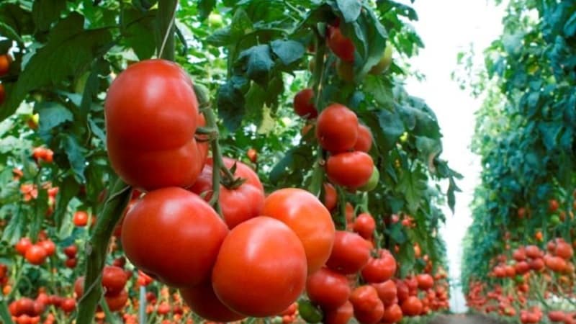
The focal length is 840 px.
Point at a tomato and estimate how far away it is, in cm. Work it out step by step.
Position in the image: (153, 127)
Edges: (145, 60), (160, 187)
Size in pixels = √((160 − 145)² + (187 − 60)²) = 128 px
Physical size ≈ 9.3 cm
Distance from the camera = focal length × physical size / size in pixels = 840 × 9.3 / 128 = 61.0 cm
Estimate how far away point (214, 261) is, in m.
0.62
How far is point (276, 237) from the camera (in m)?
0.61
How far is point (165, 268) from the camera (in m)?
0.60
